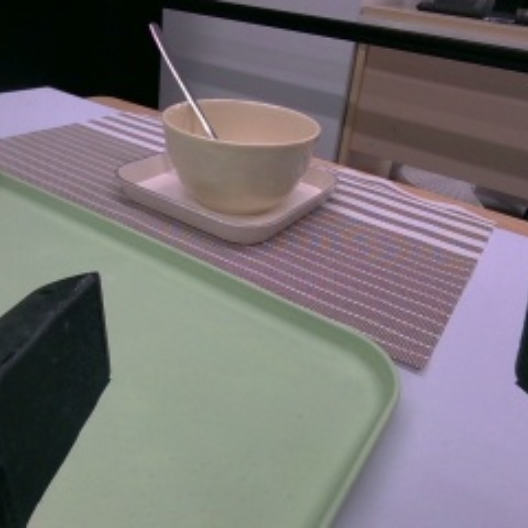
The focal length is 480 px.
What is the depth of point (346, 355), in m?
0.25
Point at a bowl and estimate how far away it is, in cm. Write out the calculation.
Position in the image: (243, 170)
Edge pixels: (170, 157), (311, 157)
Span in pixels = 311 - 170 = 141 px
True span ≈ 10.3 cm
Depth = focal length · true span / span in pixels = 480 · 10.3 / 141 = 35.1 cm
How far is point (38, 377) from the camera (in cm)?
6.6
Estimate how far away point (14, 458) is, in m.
0.06
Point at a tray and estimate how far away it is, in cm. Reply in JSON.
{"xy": [232, 430], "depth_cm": 20.0}
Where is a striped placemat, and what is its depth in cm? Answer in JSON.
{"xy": [370, 260], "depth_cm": 34.1}
